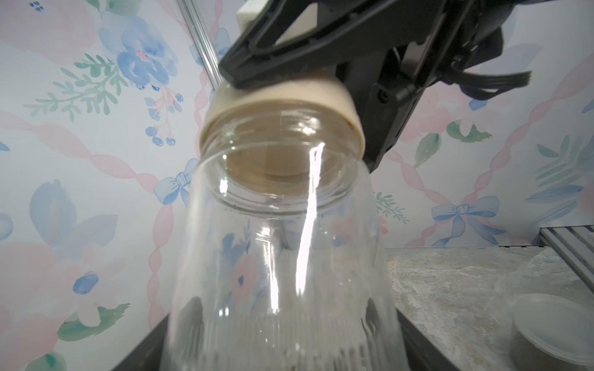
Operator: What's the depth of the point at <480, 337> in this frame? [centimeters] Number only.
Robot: 36.6
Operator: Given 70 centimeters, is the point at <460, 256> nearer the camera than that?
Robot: yes
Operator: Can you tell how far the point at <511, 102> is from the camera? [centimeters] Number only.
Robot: 41.6
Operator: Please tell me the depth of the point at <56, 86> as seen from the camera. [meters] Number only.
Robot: 0.334
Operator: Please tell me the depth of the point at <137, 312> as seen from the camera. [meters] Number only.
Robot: 0.385
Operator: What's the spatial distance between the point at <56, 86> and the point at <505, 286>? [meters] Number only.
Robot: 0.889
